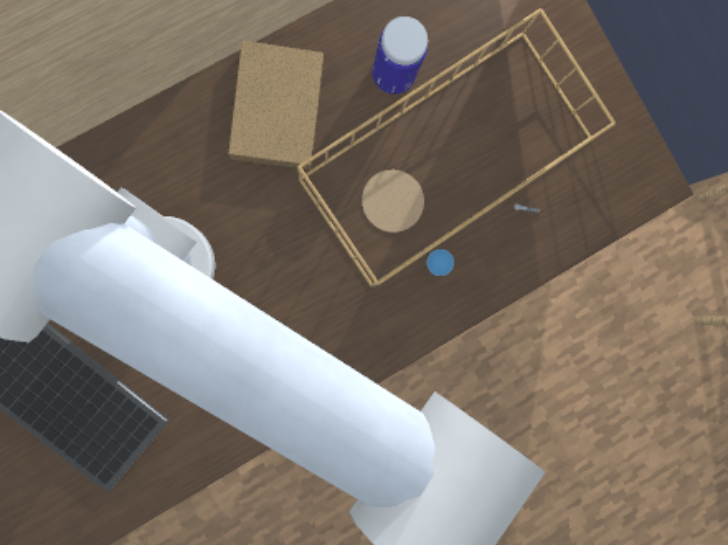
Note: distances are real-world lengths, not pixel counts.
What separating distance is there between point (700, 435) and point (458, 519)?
1801mm

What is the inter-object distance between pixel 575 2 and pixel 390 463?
2.805 feet

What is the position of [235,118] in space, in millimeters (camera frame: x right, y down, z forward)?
(-182, -218, 926)

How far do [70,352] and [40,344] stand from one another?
4.1 cm

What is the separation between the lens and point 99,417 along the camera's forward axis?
2.958ft

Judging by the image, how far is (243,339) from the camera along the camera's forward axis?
16.62 inches

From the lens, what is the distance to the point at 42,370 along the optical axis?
902 mm

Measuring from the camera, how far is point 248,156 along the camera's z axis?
92.4 cm

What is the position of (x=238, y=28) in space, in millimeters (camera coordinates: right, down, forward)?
(-267, -518, 1401)

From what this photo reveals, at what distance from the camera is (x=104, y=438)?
35.44 inches

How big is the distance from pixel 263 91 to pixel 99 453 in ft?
1.84

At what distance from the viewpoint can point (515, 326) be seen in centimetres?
189.5

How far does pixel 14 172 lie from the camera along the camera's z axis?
14.97 inches

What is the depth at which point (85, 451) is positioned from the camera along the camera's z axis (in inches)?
35.43
